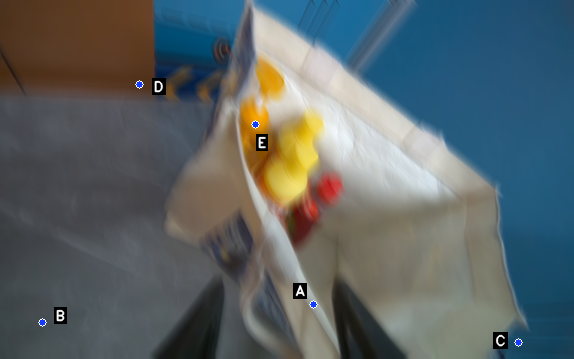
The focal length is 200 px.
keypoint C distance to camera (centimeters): 49.5
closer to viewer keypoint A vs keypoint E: keypoint A
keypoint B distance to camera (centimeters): 22.8
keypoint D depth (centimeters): 43.7
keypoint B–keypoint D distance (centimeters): 40.3
